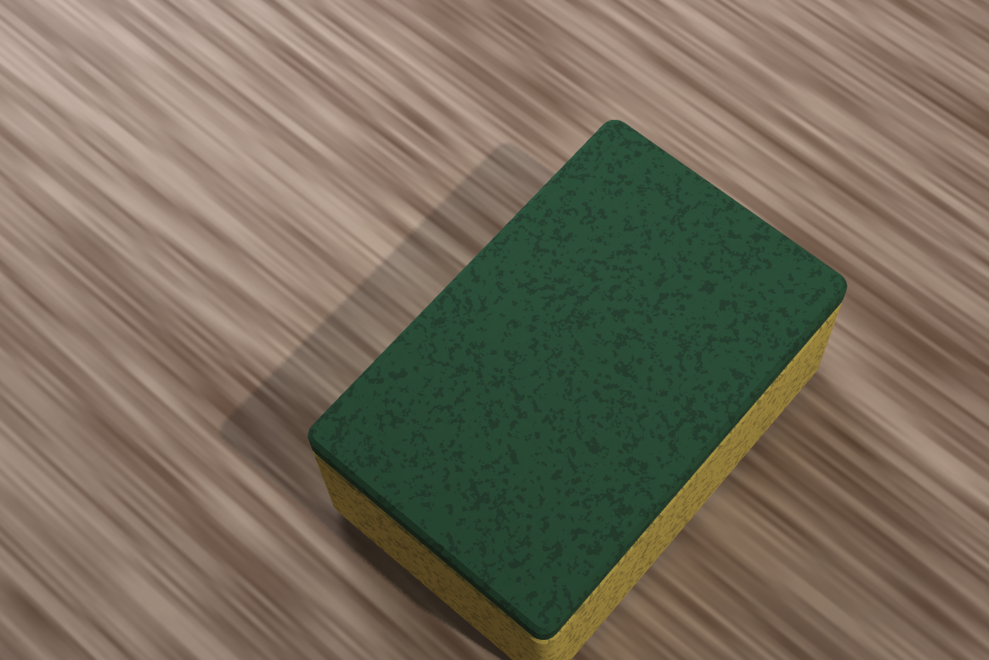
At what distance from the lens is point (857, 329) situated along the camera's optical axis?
0.359m

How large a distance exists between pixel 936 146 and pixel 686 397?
0.358 ft

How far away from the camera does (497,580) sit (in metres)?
0.296

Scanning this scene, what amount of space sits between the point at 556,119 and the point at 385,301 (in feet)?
0.199

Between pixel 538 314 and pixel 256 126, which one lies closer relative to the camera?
pixel 538 314

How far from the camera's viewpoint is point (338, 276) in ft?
1.210

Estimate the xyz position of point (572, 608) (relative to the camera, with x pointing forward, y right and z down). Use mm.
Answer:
(294, 14, 50)

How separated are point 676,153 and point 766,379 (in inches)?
3.35

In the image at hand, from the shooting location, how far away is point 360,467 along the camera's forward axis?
1.004 ft

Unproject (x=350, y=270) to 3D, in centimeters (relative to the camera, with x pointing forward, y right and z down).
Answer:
(36.9, -3.2, -1.3)

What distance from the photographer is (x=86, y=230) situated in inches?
14.79

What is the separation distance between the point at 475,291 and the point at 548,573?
5.8cm

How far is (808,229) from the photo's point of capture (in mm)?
370

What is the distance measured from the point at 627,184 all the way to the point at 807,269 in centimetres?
4.0

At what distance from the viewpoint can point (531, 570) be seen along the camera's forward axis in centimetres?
29.7

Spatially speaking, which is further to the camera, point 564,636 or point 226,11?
point 226,11

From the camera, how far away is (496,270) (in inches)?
12.69

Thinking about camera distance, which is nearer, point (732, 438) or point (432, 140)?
point (732, 438)

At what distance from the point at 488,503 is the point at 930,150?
0.477ft

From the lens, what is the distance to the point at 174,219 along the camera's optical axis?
1.234 feet

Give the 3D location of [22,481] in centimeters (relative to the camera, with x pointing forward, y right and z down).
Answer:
(35.0, -10.0, 3.2)
